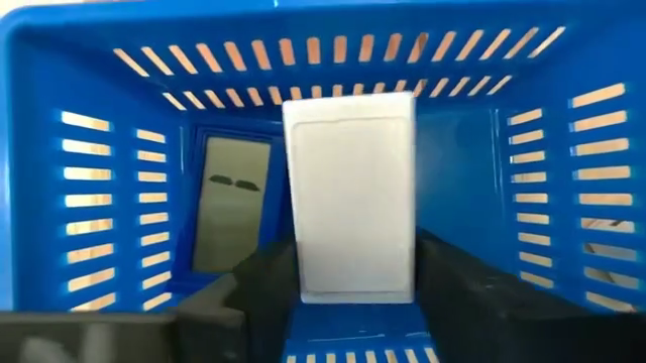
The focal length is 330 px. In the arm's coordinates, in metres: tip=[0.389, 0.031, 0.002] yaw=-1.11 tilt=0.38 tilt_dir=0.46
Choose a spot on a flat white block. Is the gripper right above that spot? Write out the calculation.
Flat white block: at (349, 197)
Going straight down, the gripper lands at: (356, 241)
Offset right in the picture ≈ -0.004 m
Offset up in the picture ≈ 0.015 m
Picture right, in the arm's axes = (cos(yaw), sin(yaw)) = (cos(-1.11), sin(-1.11)) = (0.445, -0.896)
Picture up, in the arm's axes = (-sin(yaw), cos(yaw)) = (0.896, 0.445)
Move = offset right × picture right + offset up × picture up = -0.004 × (0.445, -0.896) + 0.015 × (0.896, 0.445) = (0.012, 0.010) m
Target = tip + move = (0.389, 0.031) + (0.012, 0.010) = (0.401, 0.041) m
Length of the move = √(0.012² + 0.010²) = 0.016 m
Lined up (within 0.02 m)? 0.016 < 0.02, so yes
